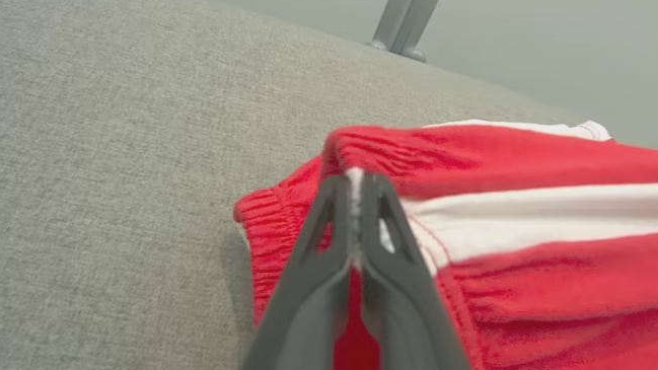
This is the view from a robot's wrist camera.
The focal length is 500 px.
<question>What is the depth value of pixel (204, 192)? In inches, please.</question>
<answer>approximately 8.2 inches</answer>
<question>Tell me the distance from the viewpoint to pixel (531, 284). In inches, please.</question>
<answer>approximately 4.6 inches</answer>
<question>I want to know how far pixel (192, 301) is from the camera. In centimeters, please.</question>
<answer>approximately 17.1 centimeters</answer>
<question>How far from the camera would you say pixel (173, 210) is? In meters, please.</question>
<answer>approximately 0.196 meters</answer>
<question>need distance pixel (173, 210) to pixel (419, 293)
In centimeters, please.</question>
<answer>approximately 14.3 centimeters</answer>
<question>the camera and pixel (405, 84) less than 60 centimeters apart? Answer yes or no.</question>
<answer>yes</answer>
